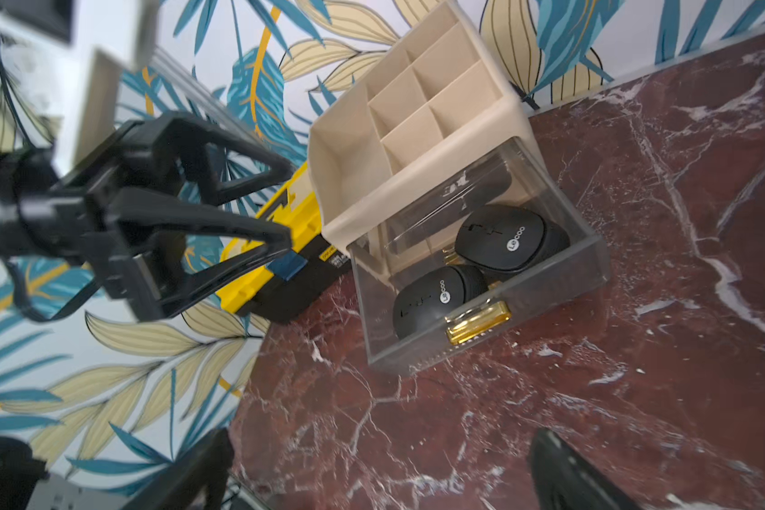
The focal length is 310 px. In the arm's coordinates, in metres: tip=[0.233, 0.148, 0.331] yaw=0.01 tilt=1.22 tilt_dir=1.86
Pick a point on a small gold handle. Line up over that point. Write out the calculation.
Small gold handle: pixel (495, 313)
Where the gripper would land: (575, 502)
Offset right in the image ≈ 0.017 m (measured in the arm's xy plane; from this camera angle, the point appears left of the landing spot)
Offset up in the image ≈ 0.094 m
Image right, in the arm's axes = (cos(yaw), sin(yaw)) = (cos(0.01), sin(0.01)) = (1.000, 0.010)
Image up, in the arm's axes = (-sin(yaw), cos(yaw)) = (-0.010, 1.000)
Move = offset right · image right + offset up · image up = 0.017 · (1.000, 0.010) + 0.094 · (-0.010, 1.000) = (0.016, 0.094) m
New position = tip + move = (0.233, 0.148) + (0.016, 0.094) = (0.249, 0.242) m
Distance to move = √(0.016² + 0.094²) = 0.095 m
Lined up before moving (within 0.02 m)? 0.095 ≥ 0.02, so no
